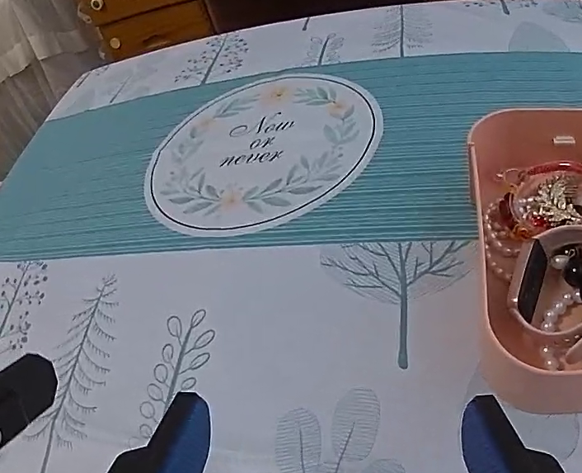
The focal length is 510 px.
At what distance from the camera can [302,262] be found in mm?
318

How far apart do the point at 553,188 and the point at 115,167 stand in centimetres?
37.8

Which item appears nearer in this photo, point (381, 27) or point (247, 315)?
point (247, 315)

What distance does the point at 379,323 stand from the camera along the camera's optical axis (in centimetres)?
27.2

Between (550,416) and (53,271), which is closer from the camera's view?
(550,416)

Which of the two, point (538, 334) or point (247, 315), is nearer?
point (538, 334)

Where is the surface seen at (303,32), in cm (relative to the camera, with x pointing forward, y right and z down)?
(54.6, 1.1, -23.3)

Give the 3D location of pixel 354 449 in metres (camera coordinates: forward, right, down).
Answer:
(0.228, 0.030, 0.103)

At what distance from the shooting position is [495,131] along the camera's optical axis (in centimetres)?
29.4

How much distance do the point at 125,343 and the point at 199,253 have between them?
0.08 metres

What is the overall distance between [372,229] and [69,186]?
315 mm

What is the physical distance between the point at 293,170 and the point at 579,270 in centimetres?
21.9

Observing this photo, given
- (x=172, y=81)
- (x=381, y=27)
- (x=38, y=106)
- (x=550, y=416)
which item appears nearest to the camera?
(x=550, y=416)

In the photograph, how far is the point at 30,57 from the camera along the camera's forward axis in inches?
46.95

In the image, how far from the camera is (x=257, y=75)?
0.50 metres

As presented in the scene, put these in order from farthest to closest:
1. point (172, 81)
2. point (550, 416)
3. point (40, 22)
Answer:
1. point (40, 22)
2. point (172, 81)
3. point (550, 416)

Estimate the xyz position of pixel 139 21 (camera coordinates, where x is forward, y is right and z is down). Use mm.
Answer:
(1170, -391, -552)

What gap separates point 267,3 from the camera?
107.2 cm

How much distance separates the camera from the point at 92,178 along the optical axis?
464 mm

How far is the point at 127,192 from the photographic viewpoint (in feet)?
1.41

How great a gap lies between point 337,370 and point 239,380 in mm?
56

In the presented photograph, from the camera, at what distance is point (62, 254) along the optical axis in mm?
402

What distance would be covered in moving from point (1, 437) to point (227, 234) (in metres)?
0.25
